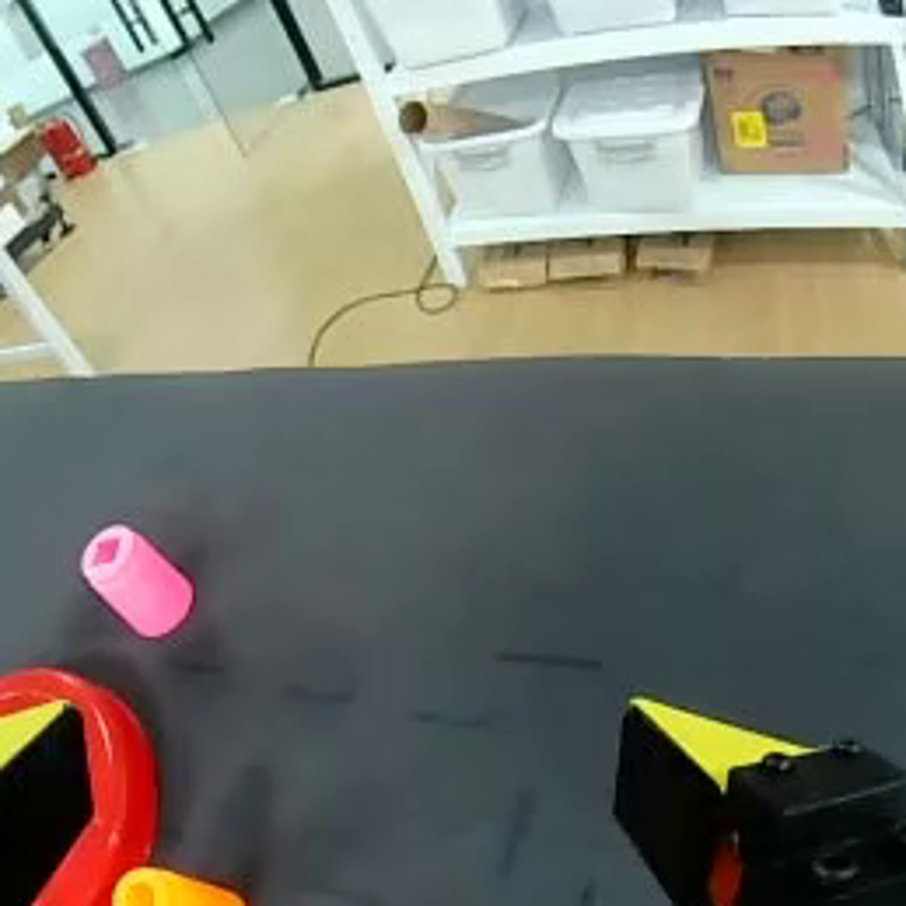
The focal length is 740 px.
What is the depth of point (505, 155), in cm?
143.3
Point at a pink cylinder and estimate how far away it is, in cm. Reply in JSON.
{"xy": [120, 564], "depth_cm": 35.4}
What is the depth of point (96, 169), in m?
4.023
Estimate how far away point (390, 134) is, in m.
1.476
